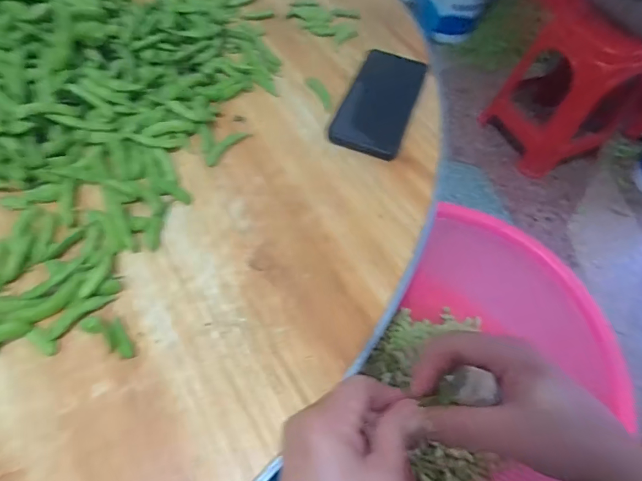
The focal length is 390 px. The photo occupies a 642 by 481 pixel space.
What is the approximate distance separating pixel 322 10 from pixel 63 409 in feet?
1.760

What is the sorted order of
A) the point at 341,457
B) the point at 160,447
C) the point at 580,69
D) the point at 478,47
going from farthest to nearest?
1. the point at 478,47
2. the point at 580,69
3. the point at 160,447
4. the point at 341,457

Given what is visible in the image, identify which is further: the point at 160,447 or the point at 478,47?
the point at 478,47

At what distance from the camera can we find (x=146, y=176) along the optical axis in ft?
1.185

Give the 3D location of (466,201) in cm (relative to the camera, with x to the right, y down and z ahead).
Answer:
(53.0, -14.2, 141.4)

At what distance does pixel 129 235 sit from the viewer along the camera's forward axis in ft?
1.085

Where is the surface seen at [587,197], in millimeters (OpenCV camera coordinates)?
(980, -157, 1423)

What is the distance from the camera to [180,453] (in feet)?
0.841

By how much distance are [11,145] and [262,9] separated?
342mm

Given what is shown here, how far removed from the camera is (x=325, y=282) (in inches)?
12.69

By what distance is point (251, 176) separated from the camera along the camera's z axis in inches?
14.74

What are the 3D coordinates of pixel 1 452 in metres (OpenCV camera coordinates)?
(-0.209, 0.139, 0.254)

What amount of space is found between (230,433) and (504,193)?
136.2 cm

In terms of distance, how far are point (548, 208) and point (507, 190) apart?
143 mm

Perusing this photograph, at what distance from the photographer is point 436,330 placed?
60.3 centimetres

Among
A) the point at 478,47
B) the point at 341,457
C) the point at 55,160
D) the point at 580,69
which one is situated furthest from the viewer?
the point at 478,47

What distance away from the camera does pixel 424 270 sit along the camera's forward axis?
647mm

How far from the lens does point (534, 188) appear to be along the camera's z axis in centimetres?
135.4

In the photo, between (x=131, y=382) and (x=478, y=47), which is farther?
(x=478, y=47)

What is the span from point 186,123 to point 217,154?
0.154 feet

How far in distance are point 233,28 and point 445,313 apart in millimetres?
515

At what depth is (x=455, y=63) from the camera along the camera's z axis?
169.9cm
